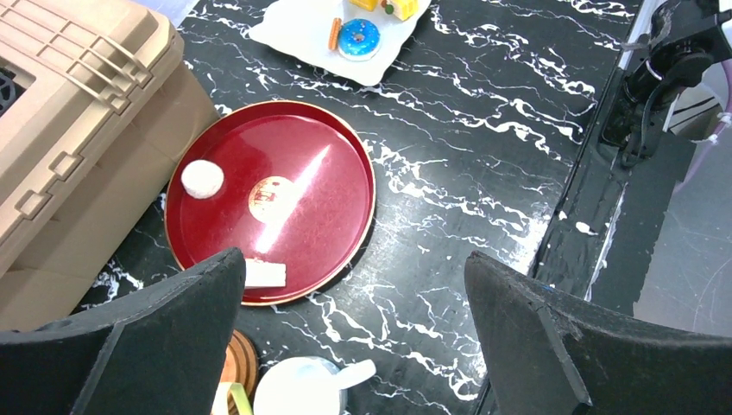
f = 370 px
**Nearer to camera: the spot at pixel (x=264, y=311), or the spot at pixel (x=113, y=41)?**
the spot at pixel (x=113, y=41)

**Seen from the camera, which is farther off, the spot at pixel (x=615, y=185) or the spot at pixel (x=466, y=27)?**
the spot at pixel (x=466, y=27)

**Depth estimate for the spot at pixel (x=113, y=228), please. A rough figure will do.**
506 mm

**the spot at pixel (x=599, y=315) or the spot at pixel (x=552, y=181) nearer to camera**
the spot at pixel (x=599, y=315)

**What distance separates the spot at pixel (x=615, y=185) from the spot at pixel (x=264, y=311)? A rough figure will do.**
498 mm

